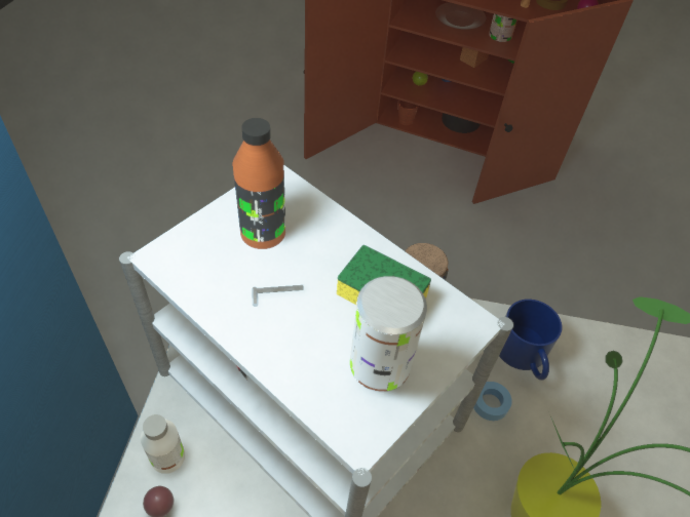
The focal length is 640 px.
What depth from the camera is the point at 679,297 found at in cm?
222.0

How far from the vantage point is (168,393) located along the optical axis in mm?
965

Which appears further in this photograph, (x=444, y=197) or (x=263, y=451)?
(x=444, y=197)

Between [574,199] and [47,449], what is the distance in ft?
6.589

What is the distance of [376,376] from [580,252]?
6.137 feet

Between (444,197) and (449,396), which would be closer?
(449,396)

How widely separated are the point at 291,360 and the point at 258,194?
0.187 metres

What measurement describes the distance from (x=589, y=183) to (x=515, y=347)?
177.2 cm

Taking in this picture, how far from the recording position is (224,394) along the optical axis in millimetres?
811

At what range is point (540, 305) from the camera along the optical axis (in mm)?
1019

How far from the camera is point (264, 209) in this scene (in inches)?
28.76

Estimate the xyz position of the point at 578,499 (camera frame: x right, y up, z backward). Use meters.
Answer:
(0.293, -0.302, -0.808)

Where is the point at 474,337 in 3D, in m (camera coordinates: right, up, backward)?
(0.146, -0.090, -0.723)

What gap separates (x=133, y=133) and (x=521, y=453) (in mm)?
2143

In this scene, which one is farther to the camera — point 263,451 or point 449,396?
point 263,451

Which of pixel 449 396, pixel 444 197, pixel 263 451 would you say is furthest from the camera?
pixel 444 197

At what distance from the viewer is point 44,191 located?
236.4 cm

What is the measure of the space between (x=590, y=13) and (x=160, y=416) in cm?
174.2

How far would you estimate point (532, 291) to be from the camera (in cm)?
220.1

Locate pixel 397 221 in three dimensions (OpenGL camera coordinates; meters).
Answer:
(0.195, 0.139, -2.370)

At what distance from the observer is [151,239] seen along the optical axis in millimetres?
2249

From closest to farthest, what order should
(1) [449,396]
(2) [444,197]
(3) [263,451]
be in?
(1) [449,396] < (3) [263,451] < (2) [444,197]

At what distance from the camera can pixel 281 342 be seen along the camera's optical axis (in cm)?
70.5
